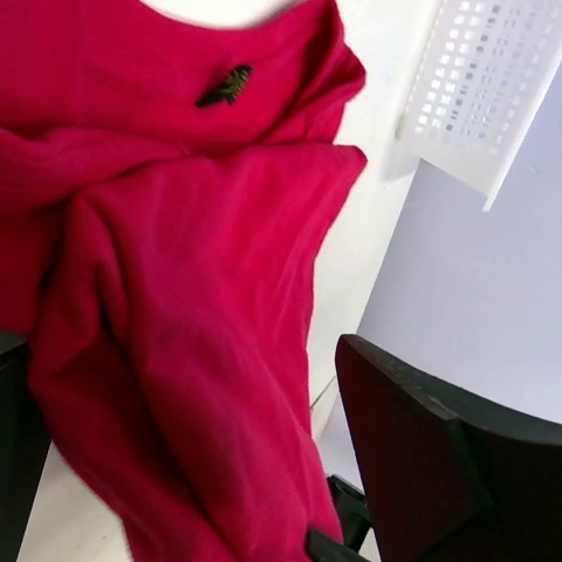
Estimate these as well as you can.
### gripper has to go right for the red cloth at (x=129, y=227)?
no

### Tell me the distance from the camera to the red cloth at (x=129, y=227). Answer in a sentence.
The distance from the camera to the red cloth at (x=129, y=227) is 11.7 cm.

